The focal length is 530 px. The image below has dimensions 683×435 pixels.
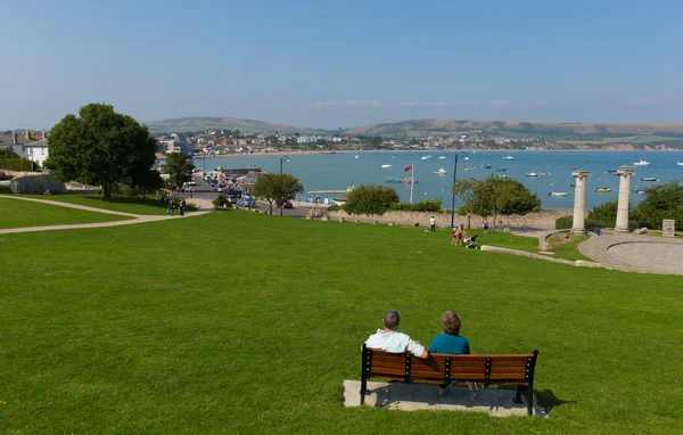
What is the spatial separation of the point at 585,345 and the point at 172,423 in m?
6.82

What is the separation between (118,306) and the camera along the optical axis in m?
10.5

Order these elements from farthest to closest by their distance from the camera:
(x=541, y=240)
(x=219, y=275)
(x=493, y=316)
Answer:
(x=541, y=240) > (x=219, y=275) > (x=493, y=316)

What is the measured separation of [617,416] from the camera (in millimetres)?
6430

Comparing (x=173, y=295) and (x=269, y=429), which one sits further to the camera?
(x=173, y=295)

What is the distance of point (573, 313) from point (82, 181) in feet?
118

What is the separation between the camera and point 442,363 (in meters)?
6.43

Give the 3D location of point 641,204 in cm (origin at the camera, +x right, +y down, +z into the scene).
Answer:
(2438, -106, 4344)

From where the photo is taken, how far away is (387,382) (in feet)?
23.6

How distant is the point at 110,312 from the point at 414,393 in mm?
6208

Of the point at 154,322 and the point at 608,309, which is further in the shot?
the point at 608,309

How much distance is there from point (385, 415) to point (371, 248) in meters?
16.3

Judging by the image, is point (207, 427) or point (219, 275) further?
point (219, 275)

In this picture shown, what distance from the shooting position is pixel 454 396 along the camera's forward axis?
681cm

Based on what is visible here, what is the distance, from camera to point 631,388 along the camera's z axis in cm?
730

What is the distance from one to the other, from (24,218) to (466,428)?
2710 centimetres

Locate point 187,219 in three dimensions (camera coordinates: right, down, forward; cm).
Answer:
(-932, 10, 3228)

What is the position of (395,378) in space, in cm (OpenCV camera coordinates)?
(66, 196, 650)

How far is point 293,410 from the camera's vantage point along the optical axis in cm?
625

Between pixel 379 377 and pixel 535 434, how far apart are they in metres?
1.97

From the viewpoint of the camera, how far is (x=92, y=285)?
12.2 m

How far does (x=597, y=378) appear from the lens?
7.65 meters

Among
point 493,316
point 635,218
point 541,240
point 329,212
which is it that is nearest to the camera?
point 493,316
